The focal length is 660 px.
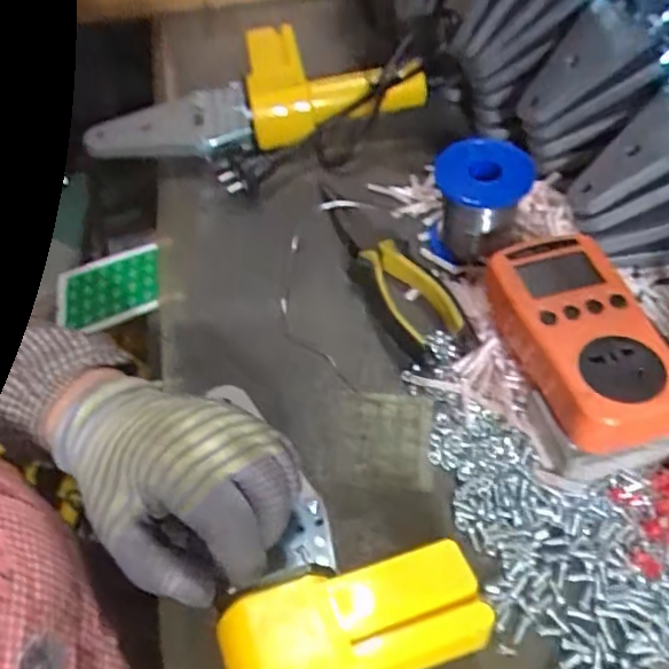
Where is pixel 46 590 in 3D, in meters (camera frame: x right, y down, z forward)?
(-0.122, 0.109, 0.281)

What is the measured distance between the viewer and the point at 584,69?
1.460 feet

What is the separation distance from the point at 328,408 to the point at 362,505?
0.067 m

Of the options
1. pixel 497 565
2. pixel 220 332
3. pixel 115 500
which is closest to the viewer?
pixel 115 500

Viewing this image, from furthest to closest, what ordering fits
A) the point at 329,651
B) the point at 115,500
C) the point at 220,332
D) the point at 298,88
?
the point at 298,88 > the point at 220,332 > the point at 115,500 > the point at 329,651

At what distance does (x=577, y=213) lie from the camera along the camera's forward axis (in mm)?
433

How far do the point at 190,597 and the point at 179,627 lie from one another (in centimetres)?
4.1

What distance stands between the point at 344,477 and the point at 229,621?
0.110 meters

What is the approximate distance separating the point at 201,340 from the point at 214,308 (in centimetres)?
2.9

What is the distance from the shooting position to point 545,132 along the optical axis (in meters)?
0.478

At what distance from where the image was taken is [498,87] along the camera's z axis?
1.688 feet

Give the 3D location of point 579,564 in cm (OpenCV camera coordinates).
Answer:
(12.3, 11.5, 33.2)

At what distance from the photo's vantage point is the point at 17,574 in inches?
10.55

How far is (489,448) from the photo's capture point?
369 mm

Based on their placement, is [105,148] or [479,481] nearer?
[479,481]

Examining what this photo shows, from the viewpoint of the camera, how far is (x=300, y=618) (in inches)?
10.89

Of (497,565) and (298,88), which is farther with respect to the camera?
(298,88)

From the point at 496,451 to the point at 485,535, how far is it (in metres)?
0.047

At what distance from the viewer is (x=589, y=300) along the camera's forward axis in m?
0.352

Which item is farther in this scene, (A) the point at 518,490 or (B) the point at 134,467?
(A) the point at 518,490

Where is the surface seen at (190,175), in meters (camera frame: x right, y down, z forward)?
(-0.114, -0.126, 0.524)

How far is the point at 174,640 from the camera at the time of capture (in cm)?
31.4

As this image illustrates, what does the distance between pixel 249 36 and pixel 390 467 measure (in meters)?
0.406
